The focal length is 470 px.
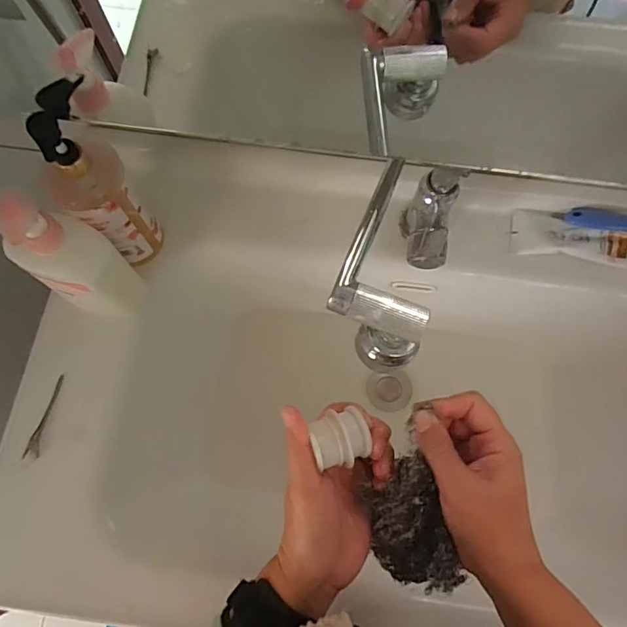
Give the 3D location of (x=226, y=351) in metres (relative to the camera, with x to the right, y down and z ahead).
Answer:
(-0.113, 0.049, 0.615)

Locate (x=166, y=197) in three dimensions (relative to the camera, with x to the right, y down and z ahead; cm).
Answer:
(-17.0, -13.4, 54.9)

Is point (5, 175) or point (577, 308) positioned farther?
point (5, 175)

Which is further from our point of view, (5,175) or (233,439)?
(5,175)

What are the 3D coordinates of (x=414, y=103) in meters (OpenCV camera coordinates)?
(0.096, -0.199, 0.448)

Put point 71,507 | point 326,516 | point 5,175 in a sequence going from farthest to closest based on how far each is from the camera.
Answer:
point 5,175 > point 71,507 > point 326,516

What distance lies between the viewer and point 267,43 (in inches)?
25.79

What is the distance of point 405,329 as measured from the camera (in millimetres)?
333

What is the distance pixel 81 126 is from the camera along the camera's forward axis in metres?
0.389

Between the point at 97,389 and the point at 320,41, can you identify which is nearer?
the point at 97,389

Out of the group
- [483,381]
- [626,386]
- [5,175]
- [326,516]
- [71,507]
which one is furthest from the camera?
[5,175]

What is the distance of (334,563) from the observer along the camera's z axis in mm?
325

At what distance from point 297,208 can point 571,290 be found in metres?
0.349

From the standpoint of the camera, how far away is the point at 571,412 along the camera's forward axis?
55.8cm

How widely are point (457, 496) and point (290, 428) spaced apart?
11.8cm

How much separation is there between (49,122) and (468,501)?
0.409m

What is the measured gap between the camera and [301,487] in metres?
0.322

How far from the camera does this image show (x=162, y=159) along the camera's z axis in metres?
0.537

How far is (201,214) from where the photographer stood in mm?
577

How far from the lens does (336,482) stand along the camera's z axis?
0.356 meters

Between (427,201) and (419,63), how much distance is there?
0.125 metres

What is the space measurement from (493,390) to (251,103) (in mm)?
502

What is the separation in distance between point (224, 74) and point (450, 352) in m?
0.480
